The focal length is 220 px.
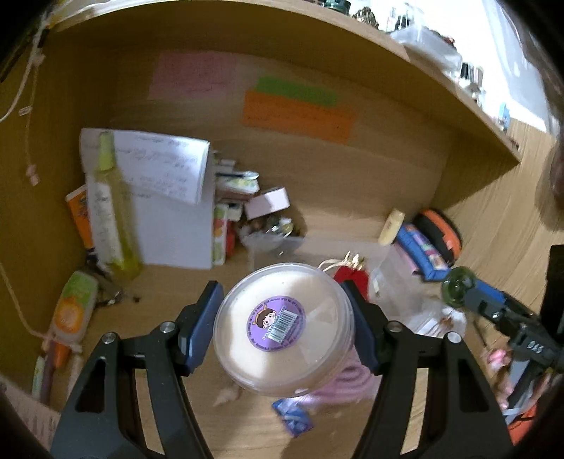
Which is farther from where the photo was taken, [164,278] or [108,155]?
[164,278]

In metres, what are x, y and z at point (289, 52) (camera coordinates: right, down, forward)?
(0.011, -0.250, 0.232)

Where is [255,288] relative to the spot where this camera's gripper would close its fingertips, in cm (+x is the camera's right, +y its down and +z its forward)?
(-1.3, -0.5, -2.6)

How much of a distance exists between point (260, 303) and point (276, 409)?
0.574ft

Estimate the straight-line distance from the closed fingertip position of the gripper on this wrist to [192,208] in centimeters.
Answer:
20.2

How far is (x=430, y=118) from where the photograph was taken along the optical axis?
0.374 meters

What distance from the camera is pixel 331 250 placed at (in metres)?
0.351

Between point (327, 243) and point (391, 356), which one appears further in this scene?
point (327, 243)

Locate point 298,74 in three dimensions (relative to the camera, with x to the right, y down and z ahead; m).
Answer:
(0.029, -0.267, 0.307)

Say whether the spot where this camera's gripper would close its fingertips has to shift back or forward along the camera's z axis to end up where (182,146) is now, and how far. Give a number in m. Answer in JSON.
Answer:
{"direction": "forward", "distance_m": 0.063}

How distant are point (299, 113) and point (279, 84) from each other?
2.58 inches

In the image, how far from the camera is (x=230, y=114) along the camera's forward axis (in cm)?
33.0

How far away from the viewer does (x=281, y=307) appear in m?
0.093

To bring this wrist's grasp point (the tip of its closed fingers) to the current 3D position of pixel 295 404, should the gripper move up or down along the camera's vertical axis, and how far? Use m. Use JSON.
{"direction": "down", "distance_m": 0.151}

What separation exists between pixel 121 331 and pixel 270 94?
1.407 ft

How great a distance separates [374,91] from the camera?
1.107 ft

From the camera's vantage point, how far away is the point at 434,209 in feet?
1.491

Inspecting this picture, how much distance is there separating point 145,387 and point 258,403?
0.129m

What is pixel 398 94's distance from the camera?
0.303 metres

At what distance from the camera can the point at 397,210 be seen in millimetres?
462

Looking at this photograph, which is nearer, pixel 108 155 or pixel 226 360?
pixel 226 360

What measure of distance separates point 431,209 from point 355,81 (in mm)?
367

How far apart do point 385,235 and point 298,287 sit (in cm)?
47.0

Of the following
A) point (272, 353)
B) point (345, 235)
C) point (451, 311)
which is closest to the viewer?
point (272, 353)

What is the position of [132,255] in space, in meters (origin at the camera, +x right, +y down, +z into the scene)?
(-0.231, 0.041, 0.276)

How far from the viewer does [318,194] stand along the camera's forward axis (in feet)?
1.465

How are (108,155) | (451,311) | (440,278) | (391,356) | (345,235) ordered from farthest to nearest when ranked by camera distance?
(345,235) → (440,278) → (451,311) → (108,155) → (391,356)
